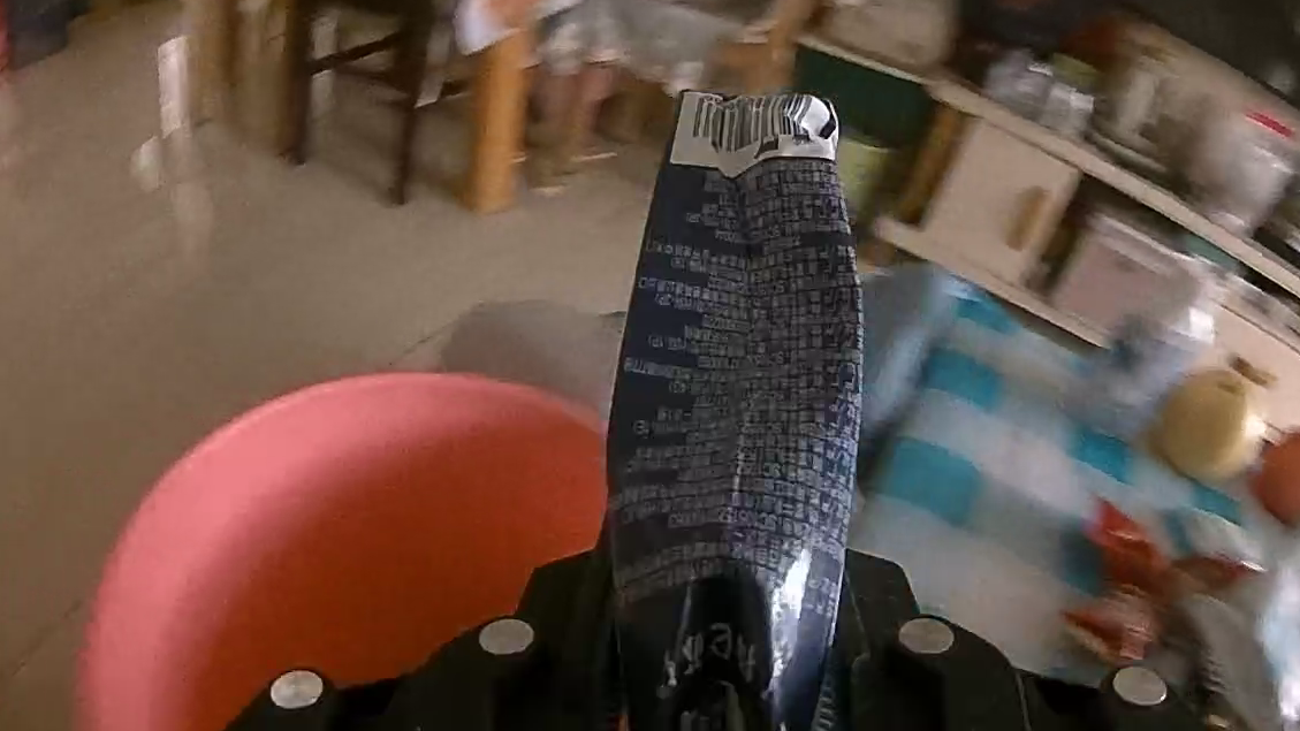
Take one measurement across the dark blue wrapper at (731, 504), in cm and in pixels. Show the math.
Physical span ~ 3.1 cm
Edges: (608, 495), (852, 513)
Span in the image = sqrt((852 - 608)**2 + (513 - 495)**2) = 245 px
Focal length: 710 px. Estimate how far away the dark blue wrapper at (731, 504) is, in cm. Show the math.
Depth = focal length * physical span / span in the image = 710 * 3.1 / 245 = 9.0 cm
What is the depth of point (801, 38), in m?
1.468
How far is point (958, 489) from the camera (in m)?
0.362
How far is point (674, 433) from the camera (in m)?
0.089
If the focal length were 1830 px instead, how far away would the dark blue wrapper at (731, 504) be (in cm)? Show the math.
Depth = focal length * physical span / span in the image = 1830 * 3.1 / 245 = 23.2 cm
